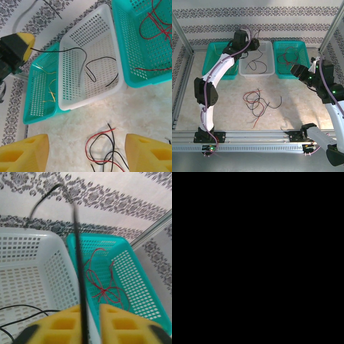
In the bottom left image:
<question>How far away does the white basket at [16, 236] sit from the point where this was shot? Report lengths in cm. No need to be exact. Number only.</question>
<answer>31</answer>
<question>Of the two, point [96, 179] and point [94, 261], which one is farther back?</question>
<answer>point [94, 261]</answer>
<question>Find the distance between point [153, 324] and the camera. Report lengths in cm. No need to be exact. Number only.</question>
<answer>6</answer>
<question>I want the depth gap: how far behind point [34, 320] is point [129, 260]? Report lengths in cm. No need to be exact. Number only.</question>
<answer>18</answer>
<question>i need the depth for point [112, 286]
Report lengths in cm. No need to be exact. Number only.</question>
<answer>51</answer>
